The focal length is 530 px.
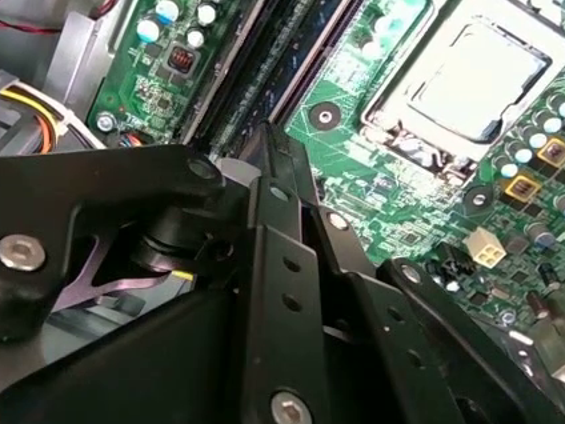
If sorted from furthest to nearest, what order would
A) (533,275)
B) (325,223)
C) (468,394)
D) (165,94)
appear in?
1. (533,275)
2. (165,94)
3. (325,223)
4. (468,394)

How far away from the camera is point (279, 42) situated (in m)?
0.186

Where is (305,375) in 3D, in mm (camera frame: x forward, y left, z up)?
(71, -3, -21)

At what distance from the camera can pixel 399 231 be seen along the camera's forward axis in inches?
9.32

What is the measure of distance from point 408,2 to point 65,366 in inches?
6.48

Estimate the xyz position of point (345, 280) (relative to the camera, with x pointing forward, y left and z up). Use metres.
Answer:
(0.103, -0.012, -0.013)

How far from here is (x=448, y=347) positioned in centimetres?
10.9

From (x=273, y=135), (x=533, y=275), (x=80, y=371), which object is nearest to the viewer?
(x=80, y=371)

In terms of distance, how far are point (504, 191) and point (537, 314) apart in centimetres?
6.5

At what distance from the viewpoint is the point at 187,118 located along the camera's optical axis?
18.9 centimetres

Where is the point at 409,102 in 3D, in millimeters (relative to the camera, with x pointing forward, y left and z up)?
(199, -47, 41)

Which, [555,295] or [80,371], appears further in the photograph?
[555,295]

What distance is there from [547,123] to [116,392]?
0.620 feet

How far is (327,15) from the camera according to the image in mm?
172

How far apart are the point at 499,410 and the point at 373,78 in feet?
0.429

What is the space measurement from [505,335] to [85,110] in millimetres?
225

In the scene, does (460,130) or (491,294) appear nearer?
(460,130)

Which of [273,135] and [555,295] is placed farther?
[555,295]

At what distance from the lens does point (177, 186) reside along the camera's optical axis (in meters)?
0.105

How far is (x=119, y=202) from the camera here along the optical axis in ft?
0.303

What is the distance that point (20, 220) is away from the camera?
0.243 ft

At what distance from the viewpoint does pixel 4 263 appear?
67 mm

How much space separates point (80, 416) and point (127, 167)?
5.4 centimetres
